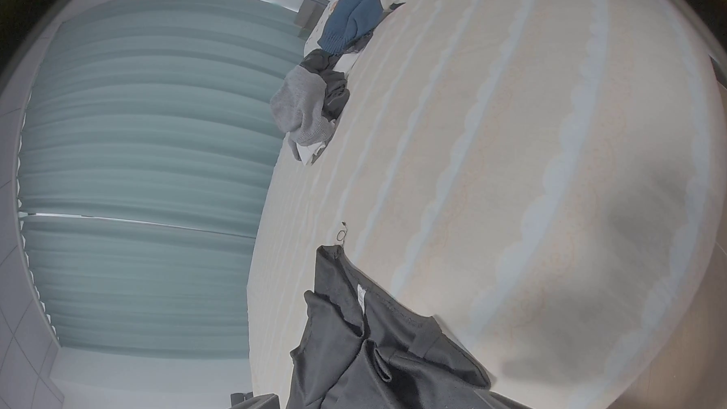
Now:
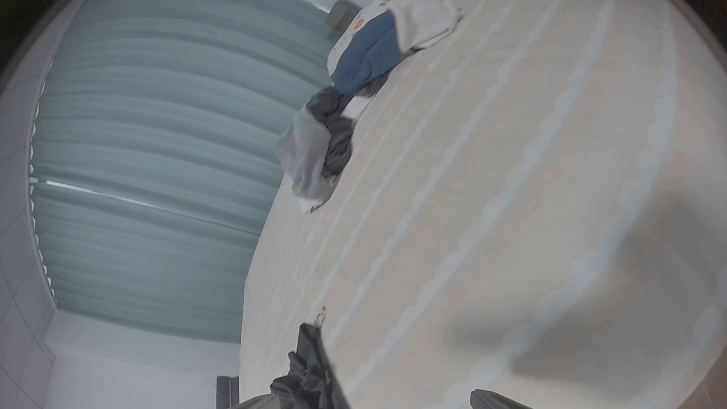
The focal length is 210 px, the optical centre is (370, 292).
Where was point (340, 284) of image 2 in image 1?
[361, 186]
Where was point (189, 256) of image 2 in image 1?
[188, 271]
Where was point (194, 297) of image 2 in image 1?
[198, 313]
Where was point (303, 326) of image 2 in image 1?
[321, 249]
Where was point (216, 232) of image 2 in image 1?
[213, 241]
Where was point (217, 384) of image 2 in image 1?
[232, 401]
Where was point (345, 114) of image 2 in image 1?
[336, 69]
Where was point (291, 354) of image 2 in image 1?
[309, 294]
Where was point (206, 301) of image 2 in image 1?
[211, 317]
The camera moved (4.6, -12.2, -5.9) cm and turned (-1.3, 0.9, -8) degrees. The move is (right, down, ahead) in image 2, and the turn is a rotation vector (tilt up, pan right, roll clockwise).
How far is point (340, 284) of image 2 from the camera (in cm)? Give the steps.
In image 1: (361, 186)
Lens distortion: too large to triangulate
Estimated depth ≈ 29.2 cm
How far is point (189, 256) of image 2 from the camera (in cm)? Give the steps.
In image 1: (188, 271)
Lens distortion: too large to triangulate
Estimated depth ≈ 148.1 cm
